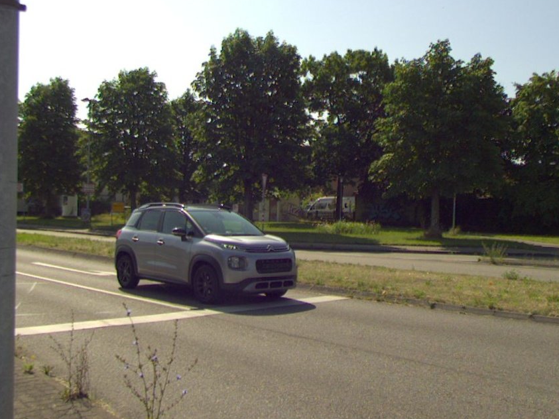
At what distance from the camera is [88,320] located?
29.1 ft

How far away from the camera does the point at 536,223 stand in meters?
49.3

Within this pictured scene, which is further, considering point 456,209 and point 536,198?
point 456,209

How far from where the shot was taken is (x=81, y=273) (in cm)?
1503

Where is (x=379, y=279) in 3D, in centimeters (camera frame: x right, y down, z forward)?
(197, 135, 1326)

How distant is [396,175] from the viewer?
35.9 meters

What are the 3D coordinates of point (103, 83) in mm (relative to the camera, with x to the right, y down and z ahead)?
(-12398, -8463, 45563)

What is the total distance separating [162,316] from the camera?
30.5 feet

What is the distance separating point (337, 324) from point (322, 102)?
159ft

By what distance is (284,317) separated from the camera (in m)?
9.35

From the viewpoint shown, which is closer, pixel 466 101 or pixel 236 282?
pixel 236 282

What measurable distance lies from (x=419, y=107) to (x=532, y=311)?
25.8 m

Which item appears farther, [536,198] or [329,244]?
[536,198]

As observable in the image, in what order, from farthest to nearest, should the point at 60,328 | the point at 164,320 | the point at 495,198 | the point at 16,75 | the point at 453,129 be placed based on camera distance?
1. the point at 495,198
2. the point at 453,129
3. the point at 164,320
4. the point at 60,328
5. the point at 16,75

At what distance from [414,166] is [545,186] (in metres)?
16.5

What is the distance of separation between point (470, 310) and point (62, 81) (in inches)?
1916

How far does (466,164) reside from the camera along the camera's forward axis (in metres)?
32.6

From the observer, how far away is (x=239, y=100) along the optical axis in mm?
37833

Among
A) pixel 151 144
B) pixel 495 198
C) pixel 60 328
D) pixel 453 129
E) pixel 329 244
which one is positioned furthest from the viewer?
pixel 495 198

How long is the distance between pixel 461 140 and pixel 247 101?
1192 centimetres

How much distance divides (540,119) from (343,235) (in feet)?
70.5

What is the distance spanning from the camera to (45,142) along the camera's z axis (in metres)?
50.1

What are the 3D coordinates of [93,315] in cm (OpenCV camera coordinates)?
(-268, 146, 927)
